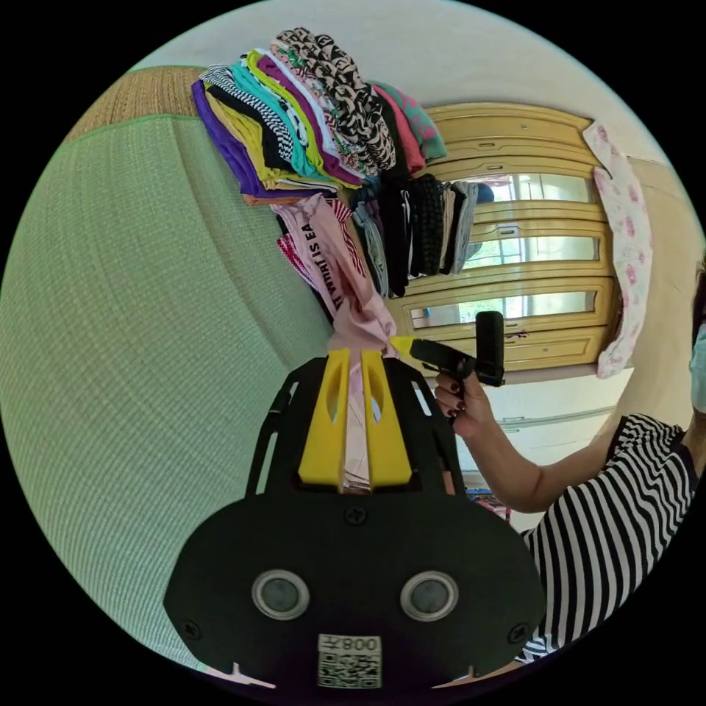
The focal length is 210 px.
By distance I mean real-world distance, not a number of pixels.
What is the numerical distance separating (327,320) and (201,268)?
369 mm

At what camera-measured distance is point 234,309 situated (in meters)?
0.305

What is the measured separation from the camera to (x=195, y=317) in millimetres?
241

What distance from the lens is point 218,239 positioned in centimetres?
26.8

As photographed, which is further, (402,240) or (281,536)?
(402,240)

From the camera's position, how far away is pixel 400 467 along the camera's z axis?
0.212ft

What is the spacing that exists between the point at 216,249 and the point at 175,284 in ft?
0.322

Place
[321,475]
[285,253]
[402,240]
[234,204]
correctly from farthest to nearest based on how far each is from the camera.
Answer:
[402,240] > [285,253] > [234,204] > [321,475]

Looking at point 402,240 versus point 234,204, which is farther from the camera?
point 402,240

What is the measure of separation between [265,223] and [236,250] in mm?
116

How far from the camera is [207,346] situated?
0.258 meters

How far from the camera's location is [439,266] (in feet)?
2.958

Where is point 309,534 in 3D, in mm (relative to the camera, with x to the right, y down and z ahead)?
(-12, 46, 42)

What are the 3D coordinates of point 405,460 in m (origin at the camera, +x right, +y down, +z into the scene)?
(0.018, 0.035, 0.067)

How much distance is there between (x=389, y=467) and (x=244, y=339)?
0.333 meters

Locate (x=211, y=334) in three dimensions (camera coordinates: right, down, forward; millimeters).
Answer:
(-216, -38, 265)

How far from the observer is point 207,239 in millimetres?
247

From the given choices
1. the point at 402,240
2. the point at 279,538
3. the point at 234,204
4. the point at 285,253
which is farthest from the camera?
the point at 402,240

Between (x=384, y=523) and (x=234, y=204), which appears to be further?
(x=234, y=204)

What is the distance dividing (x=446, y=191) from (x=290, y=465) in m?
1.045

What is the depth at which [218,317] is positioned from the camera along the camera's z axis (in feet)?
0.909

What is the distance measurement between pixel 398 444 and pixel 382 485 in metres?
0.016

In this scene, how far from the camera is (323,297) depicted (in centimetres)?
52.6
